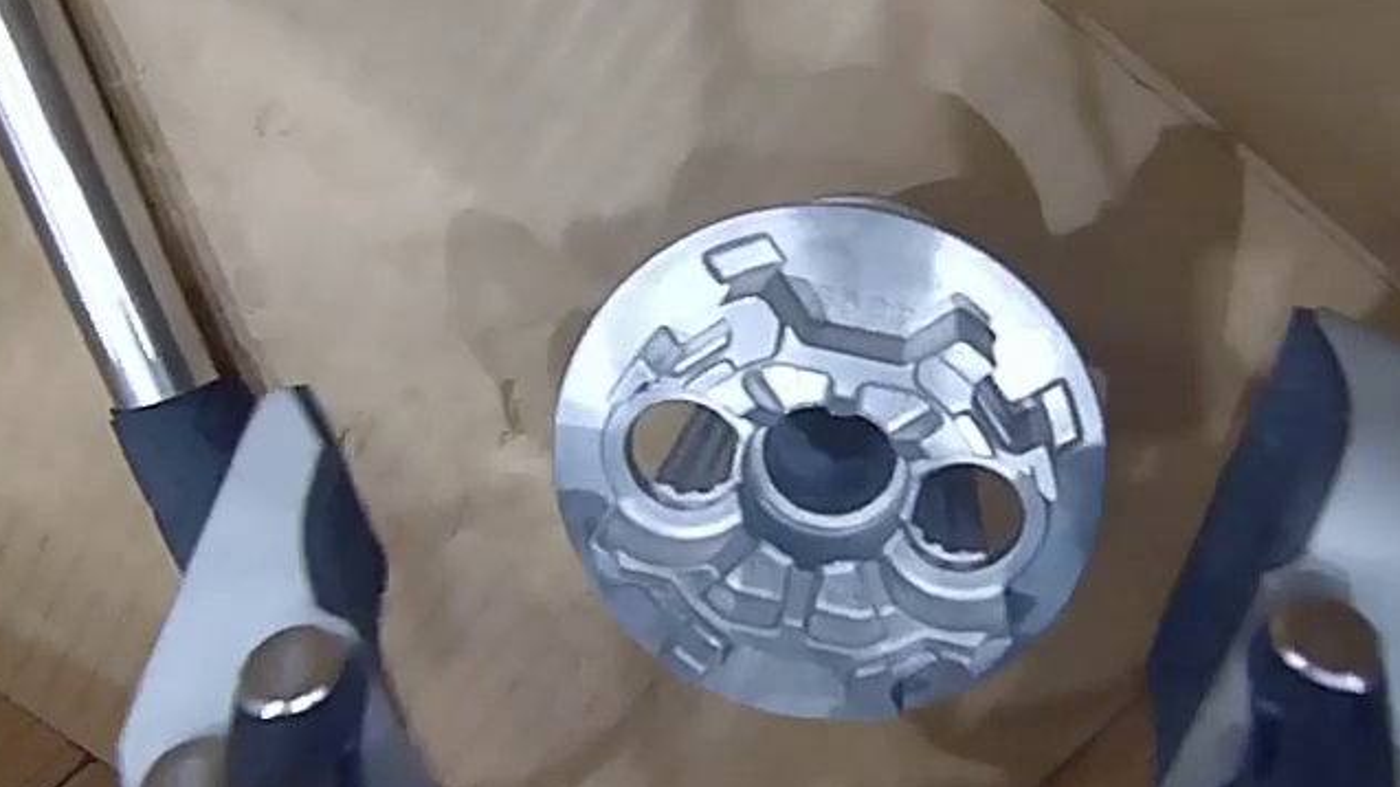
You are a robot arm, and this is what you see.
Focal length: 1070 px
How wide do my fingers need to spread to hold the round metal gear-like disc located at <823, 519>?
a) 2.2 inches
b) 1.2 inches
a) 2.2 inches
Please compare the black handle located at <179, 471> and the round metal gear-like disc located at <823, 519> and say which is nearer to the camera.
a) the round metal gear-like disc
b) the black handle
a) the round metal gear-like disc
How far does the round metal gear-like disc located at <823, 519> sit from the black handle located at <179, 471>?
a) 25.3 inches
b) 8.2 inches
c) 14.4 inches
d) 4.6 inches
d) 4.6 inches
